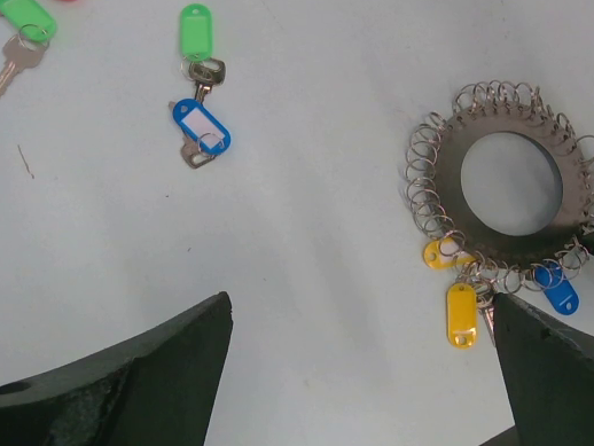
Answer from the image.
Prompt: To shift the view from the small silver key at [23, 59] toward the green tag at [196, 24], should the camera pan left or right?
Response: right

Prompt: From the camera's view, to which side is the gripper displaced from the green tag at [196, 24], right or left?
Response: right

